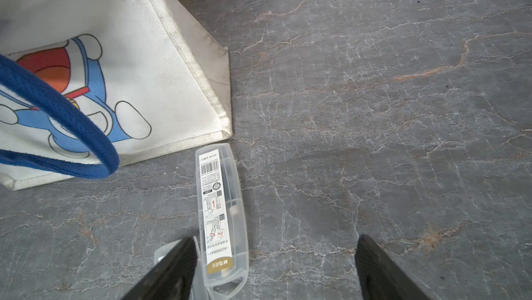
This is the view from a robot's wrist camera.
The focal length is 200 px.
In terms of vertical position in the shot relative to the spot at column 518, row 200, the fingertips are further down.
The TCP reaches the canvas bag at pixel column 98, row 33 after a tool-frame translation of 14.1cm left, 8.4cm up and 11.4cm forward.
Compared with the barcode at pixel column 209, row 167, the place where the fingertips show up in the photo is lower.
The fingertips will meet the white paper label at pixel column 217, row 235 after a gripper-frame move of 5.4cm left, 8.0cm down and 7.1cm forward.
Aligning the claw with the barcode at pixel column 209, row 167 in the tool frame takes 7.1cm left and 4.2cm down.
